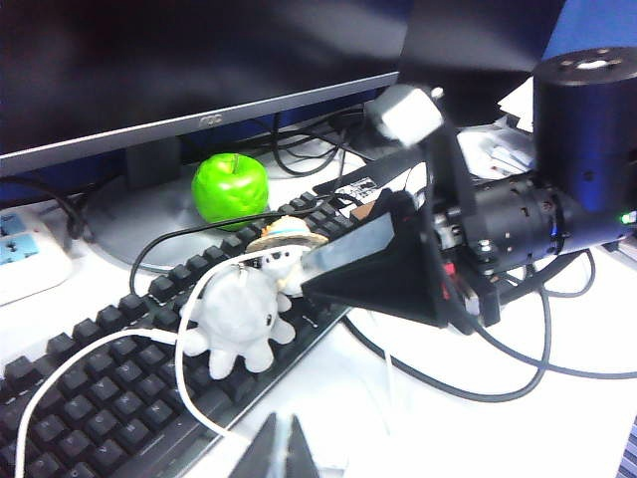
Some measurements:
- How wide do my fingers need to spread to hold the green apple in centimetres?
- About 8 centimetres.
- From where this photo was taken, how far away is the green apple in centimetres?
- About 46 centimetres.
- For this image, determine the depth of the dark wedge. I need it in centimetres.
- About 28 centimetres.
